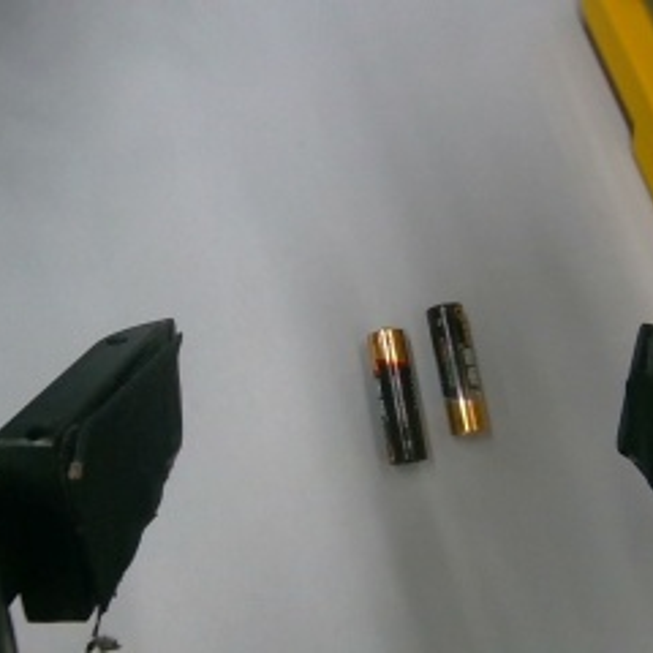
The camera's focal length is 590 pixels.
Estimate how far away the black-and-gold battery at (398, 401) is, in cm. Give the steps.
Actual span: about 4.9 cm
Edge pixels: (385, 329), (409, 460)
Span in the image = sqrt((409 - 385)^2 + (460 - 329)^2) = 133 px
Depth = focal length * actual span / span in the image = 590 * 4.9 / 133 = 21.7 cm
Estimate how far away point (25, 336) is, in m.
0.225
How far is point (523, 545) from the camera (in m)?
0.218
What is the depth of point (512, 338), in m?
0.234
